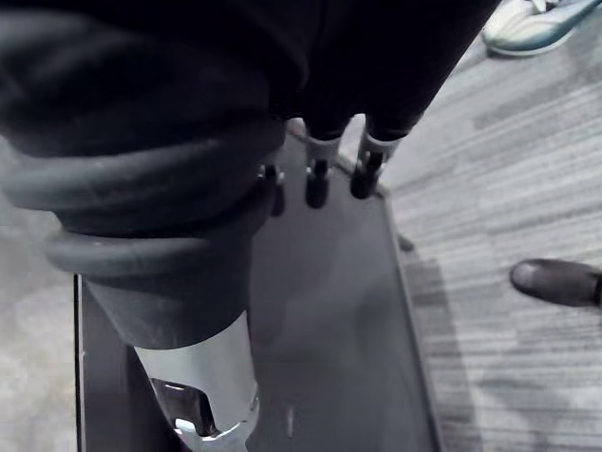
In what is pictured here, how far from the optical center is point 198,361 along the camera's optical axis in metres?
0.073

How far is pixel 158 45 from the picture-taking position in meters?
0.038

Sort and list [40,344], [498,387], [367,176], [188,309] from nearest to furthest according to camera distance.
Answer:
[188,309]
[40,344]
[367,176]
[498,387]

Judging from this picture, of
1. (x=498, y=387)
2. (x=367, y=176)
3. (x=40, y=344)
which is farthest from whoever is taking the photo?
(x=498, y=387)

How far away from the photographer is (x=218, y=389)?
8.0cm

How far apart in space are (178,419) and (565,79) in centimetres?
75.4

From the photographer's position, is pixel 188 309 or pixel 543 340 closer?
pixel 188 309

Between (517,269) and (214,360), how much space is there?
619 mm

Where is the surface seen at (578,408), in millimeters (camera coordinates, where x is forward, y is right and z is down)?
(451, 449, 296)

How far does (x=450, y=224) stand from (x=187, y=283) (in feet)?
2.118

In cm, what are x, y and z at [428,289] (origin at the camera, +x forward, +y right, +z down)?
(62.2, 27.5, 13.6)

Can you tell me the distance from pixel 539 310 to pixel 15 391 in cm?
66.5

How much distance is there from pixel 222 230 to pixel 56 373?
0.338 feet

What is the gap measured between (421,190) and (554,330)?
13.70 inches

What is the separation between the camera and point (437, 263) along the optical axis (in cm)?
61.8

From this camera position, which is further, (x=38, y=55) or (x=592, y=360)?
(x=592, y=360)

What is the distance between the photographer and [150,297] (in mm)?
61

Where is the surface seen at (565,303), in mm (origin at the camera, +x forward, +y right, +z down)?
(483, 442, 130)

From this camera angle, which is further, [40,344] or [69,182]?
[40,344]

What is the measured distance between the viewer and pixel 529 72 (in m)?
0.567

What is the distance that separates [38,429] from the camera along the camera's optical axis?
94 mm

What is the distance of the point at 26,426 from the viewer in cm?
9.2

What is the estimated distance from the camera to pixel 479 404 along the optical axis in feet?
1.761
